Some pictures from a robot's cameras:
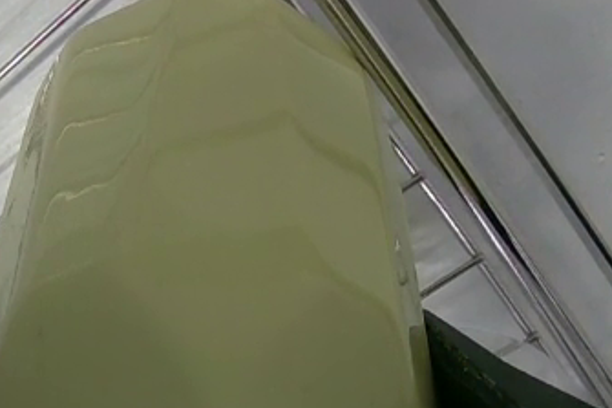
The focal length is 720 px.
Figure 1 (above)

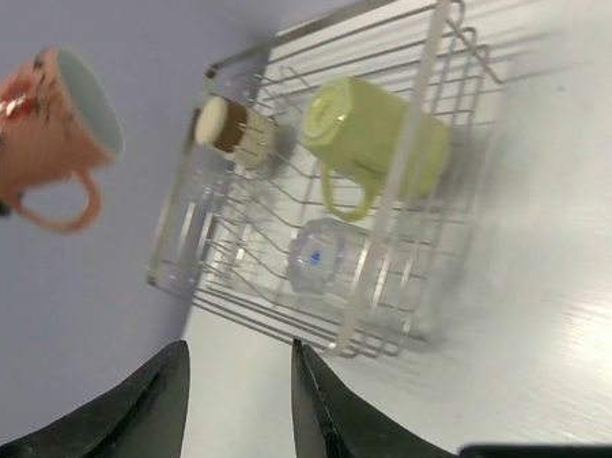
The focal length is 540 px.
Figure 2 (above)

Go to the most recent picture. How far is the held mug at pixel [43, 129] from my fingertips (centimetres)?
Approx. 25.3 centimeters
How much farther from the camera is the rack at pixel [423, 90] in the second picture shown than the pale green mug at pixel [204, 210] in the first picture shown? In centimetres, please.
30.8 centimeters
